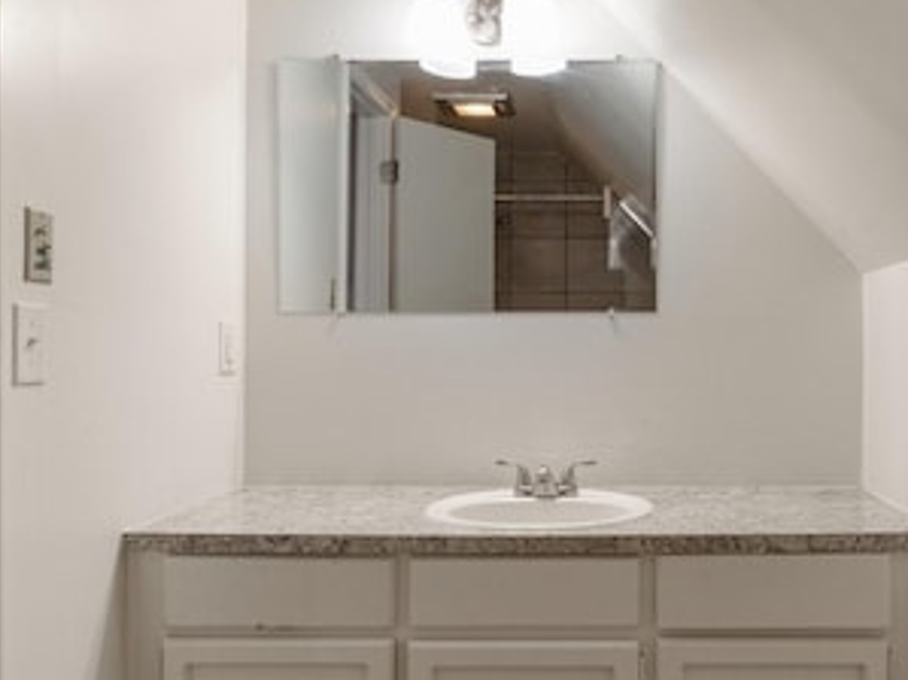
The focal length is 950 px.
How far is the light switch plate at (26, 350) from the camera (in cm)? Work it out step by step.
Edges: (28, 303), (29, 387)
Physical span ≈ 12.4 cm
Apparent span = √((29 − 28)² + (387 − 303)²) = 84 px
Depth = focal length × physical span / apparent span = 950 × 12.4 / 84 = 140.2 cm
